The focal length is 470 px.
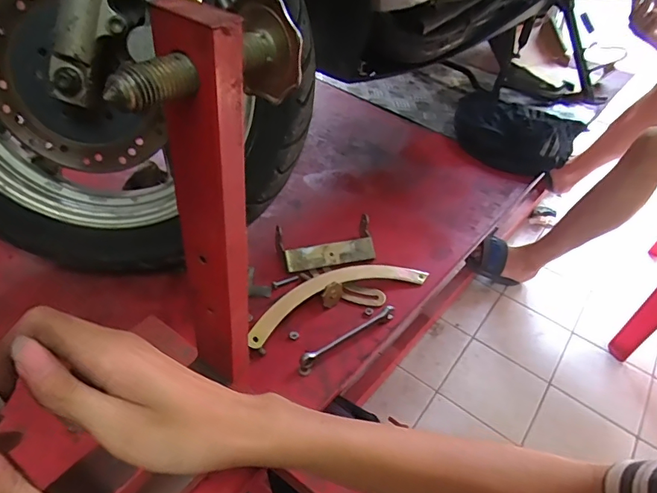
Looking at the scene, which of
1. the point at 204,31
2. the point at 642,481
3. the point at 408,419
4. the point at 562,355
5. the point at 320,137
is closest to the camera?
the point at 204,31

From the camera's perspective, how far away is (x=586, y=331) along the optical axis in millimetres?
1755

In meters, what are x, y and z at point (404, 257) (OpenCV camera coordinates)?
(0.108, 0.015, 0.663)

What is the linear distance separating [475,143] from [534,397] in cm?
62.1

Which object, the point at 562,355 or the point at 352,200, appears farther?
the point at 562,355

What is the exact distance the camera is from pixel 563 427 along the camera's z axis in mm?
1058

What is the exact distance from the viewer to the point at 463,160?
909mm

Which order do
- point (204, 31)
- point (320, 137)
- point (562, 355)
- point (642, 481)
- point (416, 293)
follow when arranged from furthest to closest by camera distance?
point (562, 355) > point (320, 137) > point (416, 293) > point (642, 481) > point (204, 31)

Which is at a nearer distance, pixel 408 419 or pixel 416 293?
pixel 416 293

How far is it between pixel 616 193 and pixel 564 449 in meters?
0.585

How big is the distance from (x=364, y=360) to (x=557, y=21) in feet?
4.202

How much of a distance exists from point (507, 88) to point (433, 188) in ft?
1.663

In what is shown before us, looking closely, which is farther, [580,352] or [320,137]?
[580,352]

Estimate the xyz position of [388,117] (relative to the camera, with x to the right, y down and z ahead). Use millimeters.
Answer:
(130, -279, 1016)

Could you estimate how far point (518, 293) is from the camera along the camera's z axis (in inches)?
54.20

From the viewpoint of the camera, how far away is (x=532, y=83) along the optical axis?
3.772 ft

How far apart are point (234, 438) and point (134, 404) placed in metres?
0.055

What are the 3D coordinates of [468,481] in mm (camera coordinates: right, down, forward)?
(88, 149, 298)

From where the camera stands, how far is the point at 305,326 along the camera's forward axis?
561 millimetres

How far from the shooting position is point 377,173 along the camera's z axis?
83.8 centimetres

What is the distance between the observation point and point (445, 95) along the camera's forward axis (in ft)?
3.804

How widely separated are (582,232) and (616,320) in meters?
0.770

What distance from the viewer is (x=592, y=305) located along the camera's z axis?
5.540 ft
